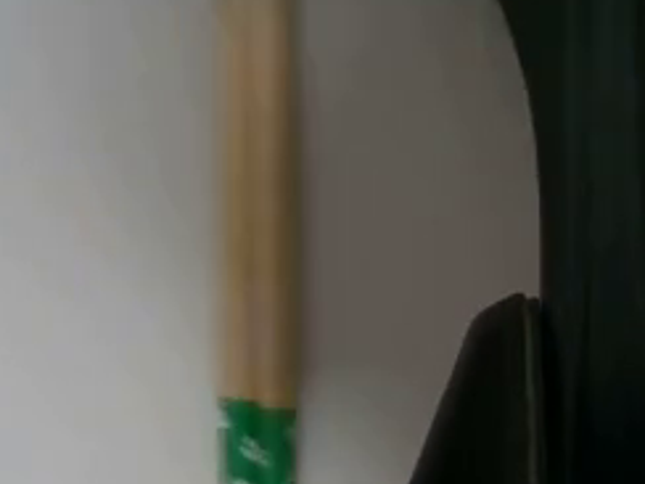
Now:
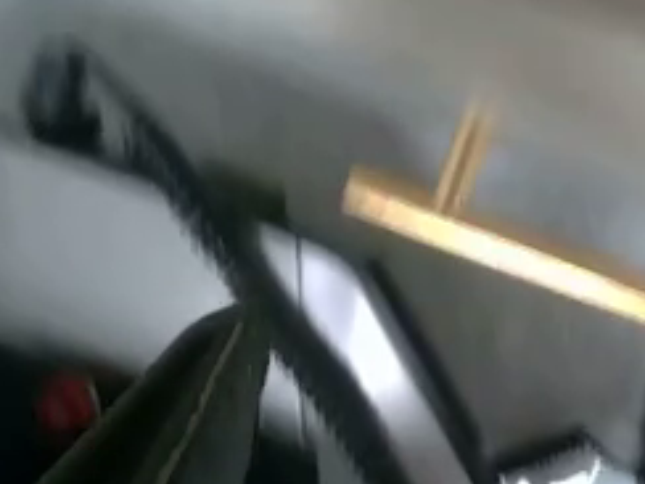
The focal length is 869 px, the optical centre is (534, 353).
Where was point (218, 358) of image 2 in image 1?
on the gripper
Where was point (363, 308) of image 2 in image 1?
out of view
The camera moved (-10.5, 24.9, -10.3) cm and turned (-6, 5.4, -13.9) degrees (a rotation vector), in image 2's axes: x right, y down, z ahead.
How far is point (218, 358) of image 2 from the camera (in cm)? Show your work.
Match in image 1: it moves with the camera, so can't triangulate
Estimated depth ≈ 10.6 cm
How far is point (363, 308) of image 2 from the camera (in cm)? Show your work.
Match in image 1: out of view, so can't triangulate
Estimated depth ≈ 37.4 cm
